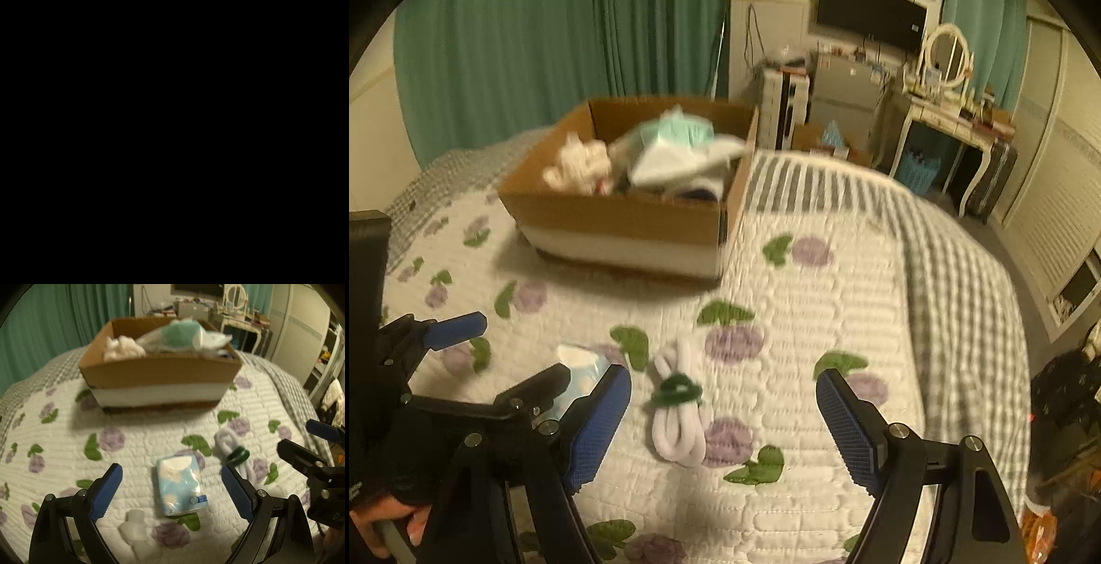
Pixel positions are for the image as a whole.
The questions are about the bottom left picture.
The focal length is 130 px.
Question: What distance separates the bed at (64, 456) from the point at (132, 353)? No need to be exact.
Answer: Measured point to point, the bed at (64, 456) and the point at (132, 353) are 19 cm apart.

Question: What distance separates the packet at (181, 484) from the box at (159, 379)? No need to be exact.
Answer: Measured point to point, the packet at (181, 484) and the box at (159, 379) are 13 cm apart.

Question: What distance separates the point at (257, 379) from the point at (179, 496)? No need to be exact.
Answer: Measured point to point, the point at (257, 379) and the point at (179, 496) are 33 cm apart.

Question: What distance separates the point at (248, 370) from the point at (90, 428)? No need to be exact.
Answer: Measured point to point, the point at (248, 370) and the point at (90, 428) are 39 cm apart.

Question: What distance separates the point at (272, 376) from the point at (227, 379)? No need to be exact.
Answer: Measured point to point, the point at (272, 376) and the point at (227, 379) are 24 cm apart.

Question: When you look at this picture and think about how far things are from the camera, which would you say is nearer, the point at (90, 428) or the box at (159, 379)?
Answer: Of the point at (90, 428) and the box at (159, 379), the shallower in depth is the box at (159, 379).

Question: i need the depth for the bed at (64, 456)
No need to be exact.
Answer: The photo places the bed at (64, 456) at a depth of 16 cm.

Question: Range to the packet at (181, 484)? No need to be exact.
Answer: In this image, the depth of the packet at (181, 484) is roughly 15 cm.

